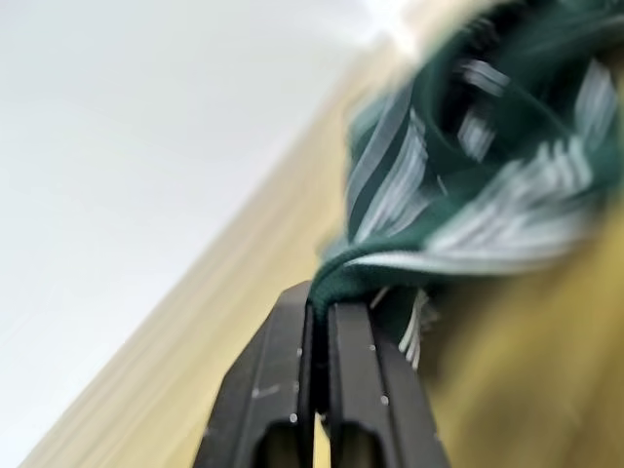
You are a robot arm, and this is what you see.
* **the spot at pixel [589, 94] z distance from camera:** 5 in
* **more distant: the spot at pixel [536, 199] or the spot at pixel [337, 352]:** the spot at pixel [536, 199]
* **distance camera to the spot at pixel [24, 424]:** 20 in
* **3D distance between the spot at pixel [589, 94] and the spot at pixel [24, 424]:** 33 in
